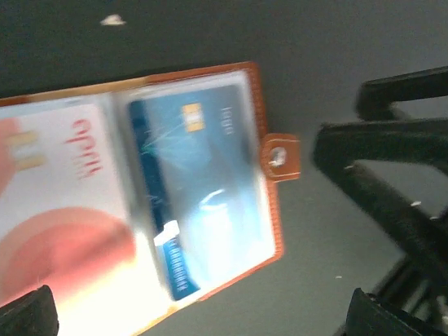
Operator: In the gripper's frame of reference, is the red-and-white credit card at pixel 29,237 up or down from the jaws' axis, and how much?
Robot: 0.014 m up
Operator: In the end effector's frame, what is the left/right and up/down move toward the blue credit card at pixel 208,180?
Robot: 0.002 m to the right / 0.018 m up
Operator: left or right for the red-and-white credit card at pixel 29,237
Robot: left
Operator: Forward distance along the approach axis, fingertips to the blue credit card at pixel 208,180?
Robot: around 0.057 m
